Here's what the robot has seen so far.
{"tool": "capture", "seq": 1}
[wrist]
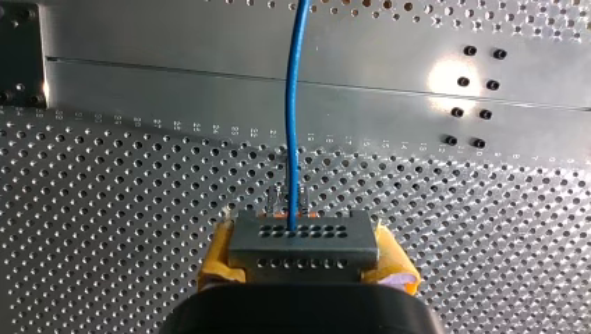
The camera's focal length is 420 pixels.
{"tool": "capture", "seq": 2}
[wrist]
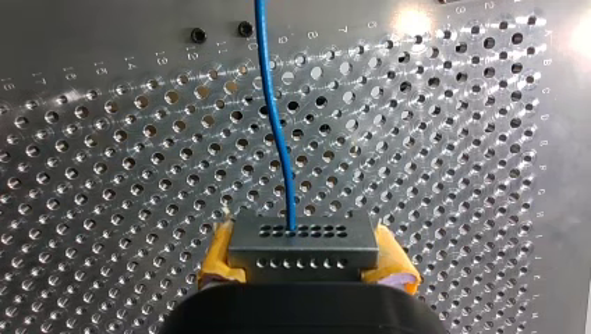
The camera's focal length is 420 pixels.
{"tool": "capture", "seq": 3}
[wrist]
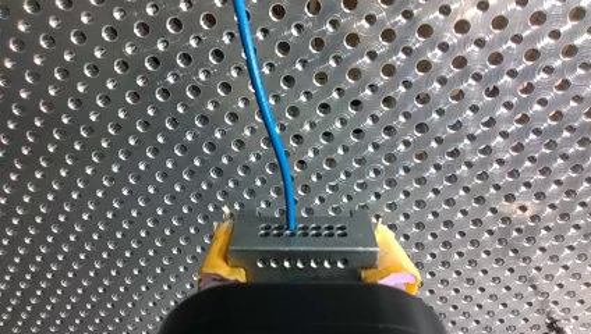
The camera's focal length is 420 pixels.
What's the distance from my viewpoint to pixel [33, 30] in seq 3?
9.8 in
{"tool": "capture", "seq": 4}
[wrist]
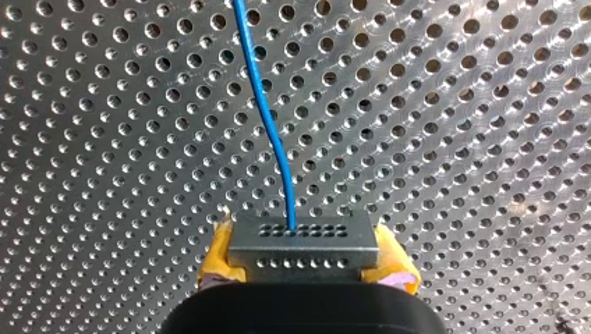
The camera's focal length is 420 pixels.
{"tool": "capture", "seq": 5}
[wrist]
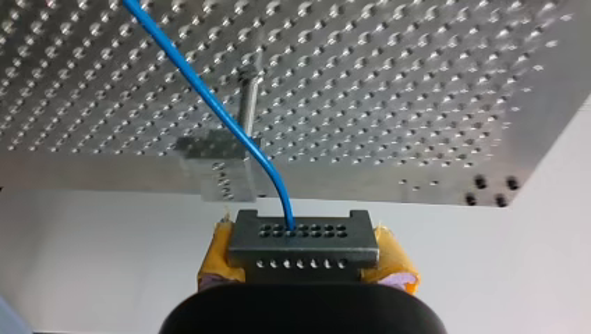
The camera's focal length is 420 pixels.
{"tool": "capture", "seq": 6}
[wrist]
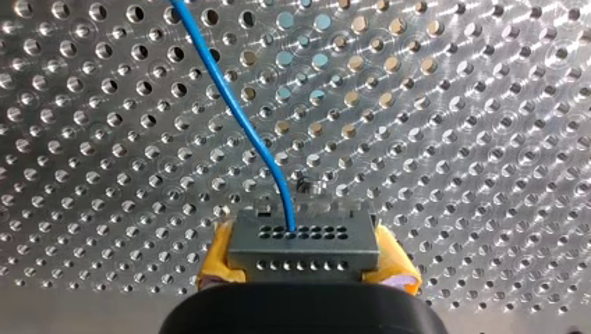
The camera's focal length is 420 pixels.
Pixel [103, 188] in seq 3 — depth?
12.2 in
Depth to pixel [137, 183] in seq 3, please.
12.0 in
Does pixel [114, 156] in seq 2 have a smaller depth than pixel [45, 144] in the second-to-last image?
yes
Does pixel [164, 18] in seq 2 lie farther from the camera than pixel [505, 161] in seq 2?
no
